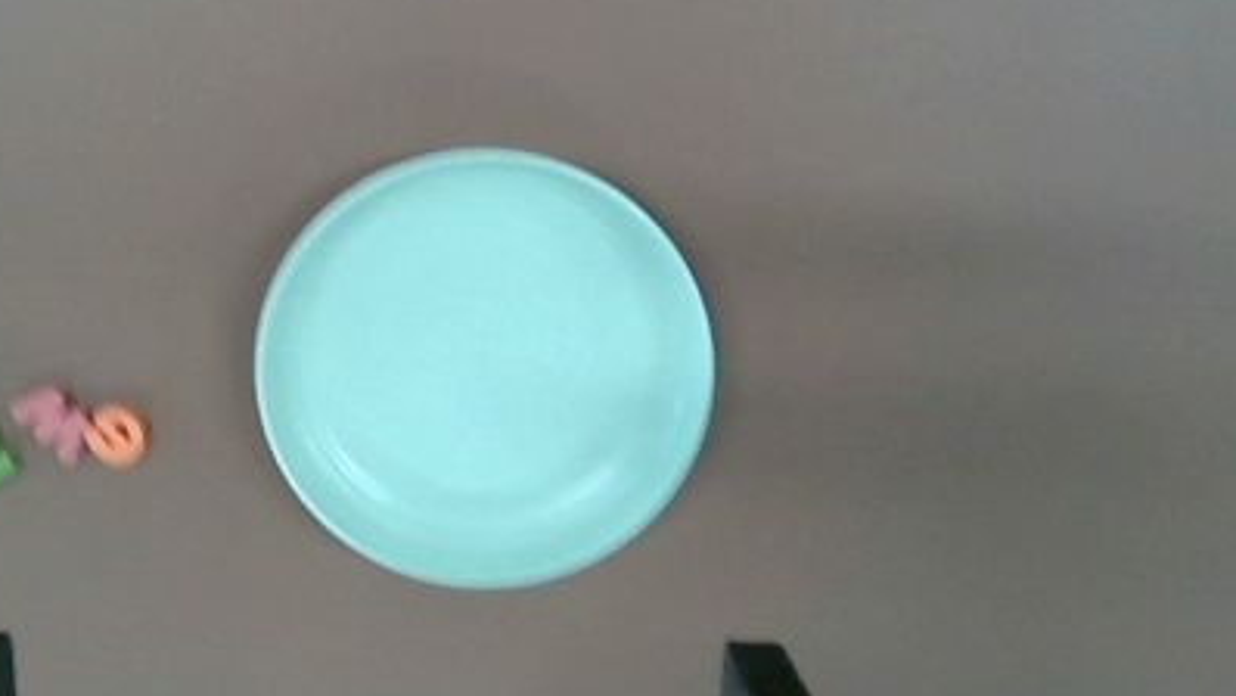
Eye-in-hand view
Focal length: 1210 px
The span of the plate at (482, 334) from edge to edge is 20 cm.
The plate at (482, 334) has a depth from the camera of 54 cm.
